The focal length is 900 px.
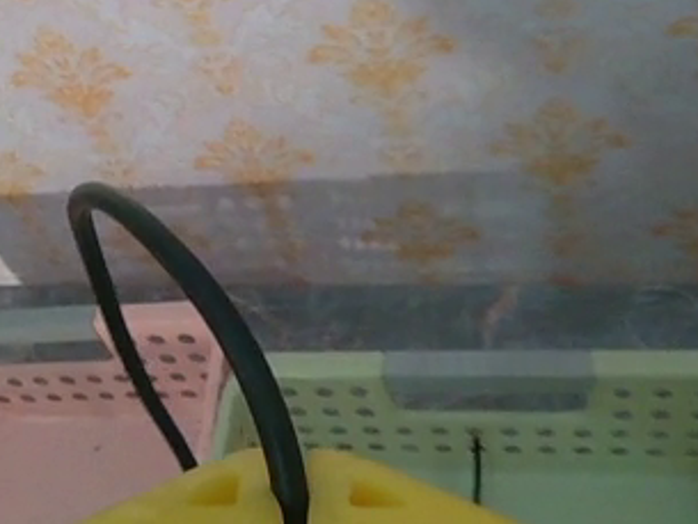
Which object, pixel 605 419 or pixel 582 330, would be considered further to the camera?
pixel 582 330

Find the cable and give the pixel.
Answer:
(246,339)

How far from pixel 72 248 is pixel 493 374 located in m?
0.27

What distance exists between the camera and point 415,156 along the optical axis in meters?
0.41

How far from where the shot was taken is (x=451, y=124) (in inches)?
15.49

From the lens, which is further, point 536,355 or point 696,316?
point 696,316

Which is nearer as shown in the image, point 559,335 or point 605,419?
point 605,419

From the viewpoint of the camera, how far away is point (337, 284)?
50.0 centimetres

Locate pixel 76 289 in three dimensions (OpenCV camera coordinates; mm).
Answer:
(-163, 16, 532)

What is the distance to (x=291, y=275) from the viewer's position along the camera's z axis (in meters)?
0.50

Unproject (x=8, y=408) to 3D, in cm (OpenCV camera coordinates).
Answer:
(-17.9, 7.6, 47.1)

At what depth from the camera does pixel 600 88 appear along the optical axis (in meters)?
0.37

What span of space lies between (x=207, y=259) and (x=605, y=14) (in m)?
0.26

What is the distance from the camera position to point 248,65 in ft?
1.24

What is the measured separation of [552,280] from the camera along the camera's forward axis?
47.4 cm

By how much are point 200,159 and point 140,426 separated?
0.462 feet

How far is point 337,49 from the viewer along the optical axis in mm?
365

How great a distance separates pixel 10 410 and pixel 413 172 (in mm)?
246
